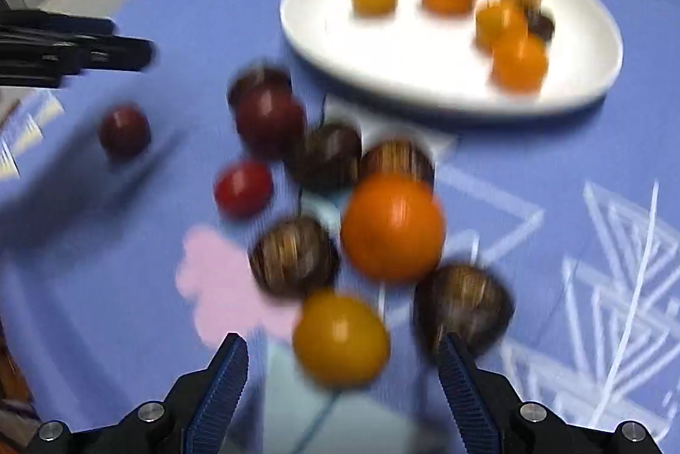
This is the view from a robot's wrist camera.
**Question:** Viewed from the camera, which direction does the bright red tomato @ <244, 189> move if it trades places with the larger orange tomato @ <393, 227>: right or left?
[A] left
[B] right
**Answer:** B

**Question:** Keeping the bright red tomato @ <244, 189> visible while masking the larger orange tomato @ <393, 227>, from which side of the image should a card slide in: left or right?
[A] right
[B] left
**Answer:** A

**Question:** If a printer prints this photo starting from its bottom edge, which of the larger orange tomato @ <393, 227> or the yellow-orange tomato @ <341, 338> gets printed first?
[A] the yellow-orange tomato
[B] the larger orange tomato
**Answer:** A

